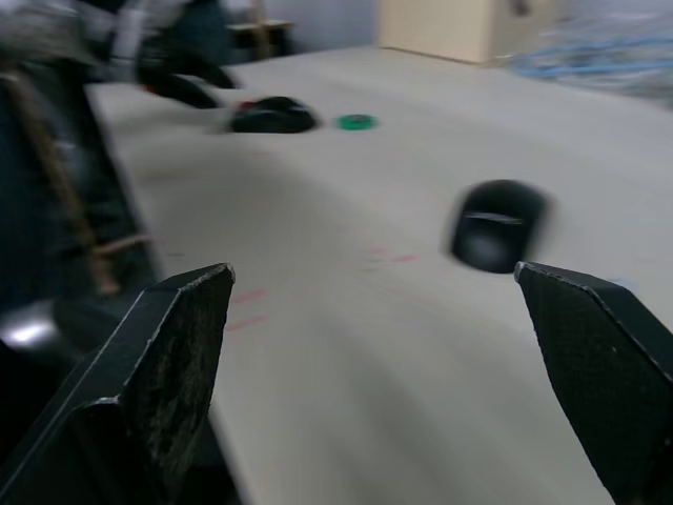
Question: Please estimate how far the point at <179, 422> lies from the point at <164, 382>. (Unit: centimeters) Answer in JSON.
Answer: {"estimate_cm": 0.9}

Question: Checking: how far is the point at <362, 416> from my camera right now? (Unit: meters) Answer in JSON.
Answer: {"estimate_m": 0.168}

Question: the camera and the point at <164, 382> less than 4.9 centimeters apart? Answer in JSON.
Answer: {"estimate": false}

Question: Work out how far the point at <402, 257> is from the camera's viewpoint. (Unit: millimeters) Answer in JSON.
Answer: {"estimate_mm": 260}

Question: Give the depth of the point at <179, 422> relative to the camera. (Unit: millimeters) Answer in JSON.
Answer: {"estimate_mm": 68}

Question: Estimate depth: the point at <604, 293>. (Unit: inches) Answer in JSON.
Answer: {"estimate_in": 2.9}

